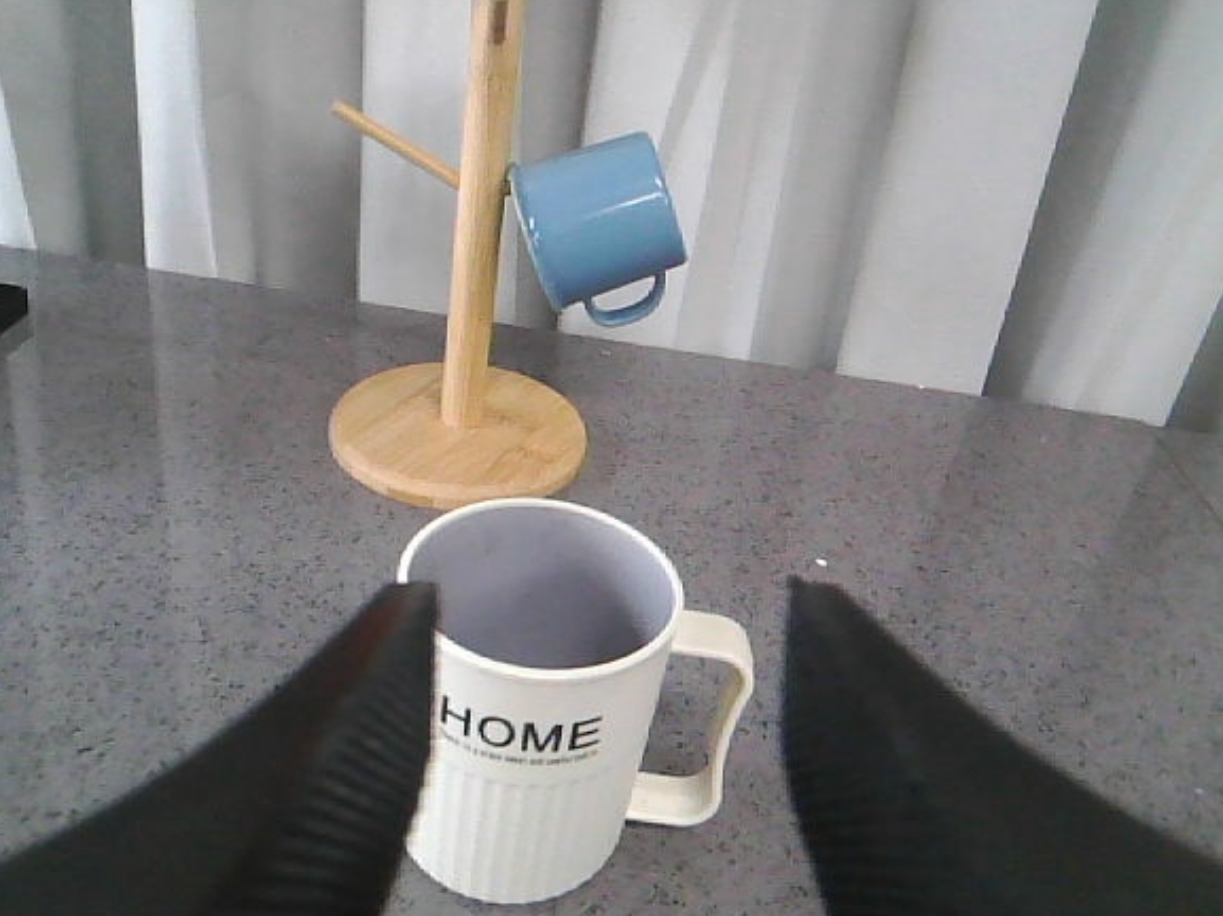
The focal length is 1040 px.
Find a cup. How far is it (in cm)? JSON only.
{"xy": [564, 615], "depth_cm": 35.5}
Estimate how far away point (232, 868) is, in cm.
6.3
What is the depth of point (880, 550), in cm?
51.1
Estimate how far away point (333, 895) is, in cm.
7.3
